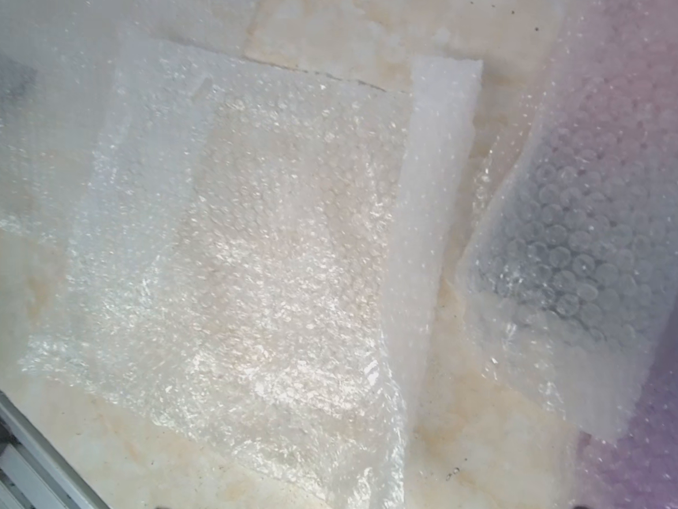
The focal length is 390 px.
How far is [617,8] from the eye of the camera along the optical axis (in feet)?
0.646

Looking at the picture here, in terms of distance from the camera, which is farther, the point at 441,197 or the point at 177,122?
the point at 177,122

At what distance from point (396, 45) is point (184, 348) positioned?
0.291 m

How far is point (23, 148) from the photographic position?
1.387 ft

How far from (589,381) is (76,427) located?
40.7 centimetres

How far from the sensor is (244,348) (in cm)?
32.1

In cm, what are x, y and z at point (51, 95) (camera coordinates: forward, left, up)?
(42.4, 28.0, 14.4)

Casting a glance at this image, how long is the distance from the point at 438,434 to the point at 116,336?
0.286 m

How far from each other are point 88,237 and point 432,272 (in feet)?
1.038

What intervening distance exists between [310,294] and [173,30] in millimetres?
271

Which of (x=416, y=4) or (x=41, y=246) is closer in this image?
(x=416, y=4)

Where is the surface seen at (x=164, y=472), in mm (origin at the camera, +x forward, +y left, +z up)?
(324, 144, -170)

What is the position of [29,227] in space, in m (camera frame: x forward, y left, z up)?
(0.406, 0.295, 0.022)

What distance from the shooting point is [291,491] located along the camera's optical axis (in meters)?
0.291

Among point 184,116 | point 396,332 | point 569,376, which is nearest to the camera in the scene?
point 569,376

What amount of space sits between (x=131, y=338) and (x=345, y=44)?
0.298 m

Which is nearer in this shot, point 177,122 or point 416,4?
point 416,4

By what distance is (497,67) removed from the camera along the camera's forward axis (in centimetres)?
29.9

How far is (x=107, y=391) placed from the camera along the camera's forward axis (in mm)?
351

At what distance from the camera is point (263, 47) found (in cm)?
36.2

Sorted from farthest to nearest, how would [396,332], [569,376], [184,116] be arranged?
[184,116], [396,332], [569,376]

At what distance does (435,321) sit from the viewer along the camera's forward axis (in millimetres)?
280

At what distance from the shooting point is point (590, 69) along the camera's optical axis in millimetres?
195
